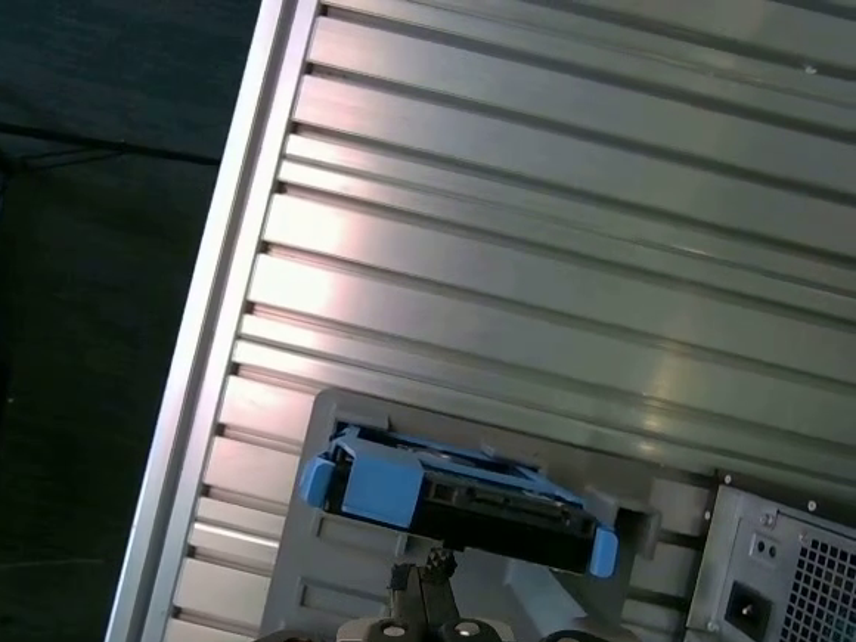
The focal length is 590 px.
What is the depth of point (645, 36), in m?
0.372
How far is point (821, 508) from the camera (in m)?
0.278
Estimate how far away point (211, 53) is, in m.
1.222
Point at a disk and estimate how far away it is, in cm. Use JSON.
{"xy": [464, 496], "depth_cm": 21.6}
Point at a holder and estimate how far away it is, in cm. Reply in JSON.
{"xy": [300, 583], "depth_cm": 35.1}
